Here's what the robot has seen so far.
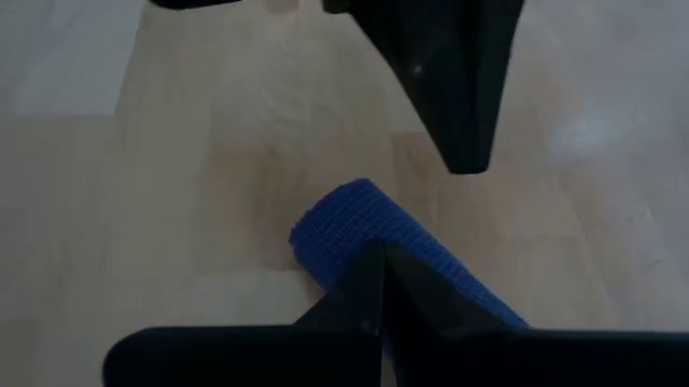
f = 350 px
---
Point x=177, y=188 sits 140 millimeters from the camera.
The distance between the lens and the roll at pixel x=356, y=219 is 111 millimeters.
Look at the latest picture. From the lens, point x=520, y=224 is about 153 millimeters away.
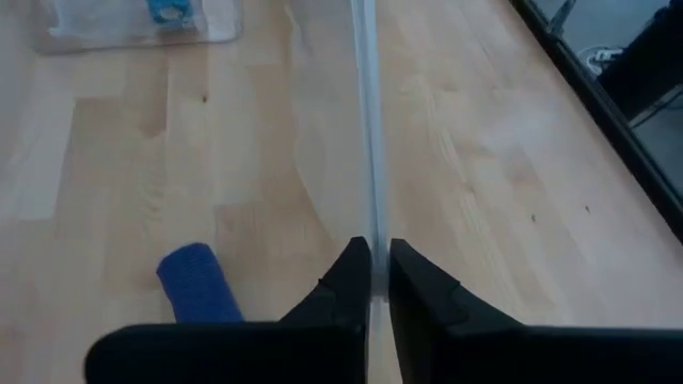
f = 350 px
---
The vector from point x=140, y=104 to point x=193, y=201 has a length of 132 millimeters.
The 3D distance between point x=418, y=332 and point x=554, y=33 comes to 587 millimeters.
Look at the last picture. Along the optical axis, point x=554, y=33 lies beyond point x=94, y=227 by 217 millimeters.
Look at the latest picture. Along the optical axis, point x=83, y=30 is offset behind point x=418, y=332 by 314 millimeters.
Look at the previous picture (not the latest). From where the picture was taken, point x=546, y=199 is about 161 millimeters away.
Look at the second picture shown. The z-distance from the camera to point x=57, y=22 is 385 millimeters.
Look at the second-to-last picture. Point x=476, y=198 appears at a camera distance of 156 millimeters.
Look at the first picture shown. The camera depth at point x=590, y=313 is 139 millimeters.
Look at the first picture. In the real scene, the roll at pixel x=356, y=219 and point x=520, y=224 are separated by 84 millimeters, point to point.
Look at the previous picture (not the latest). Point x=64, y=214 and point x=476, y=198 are 166 millimeters apart.
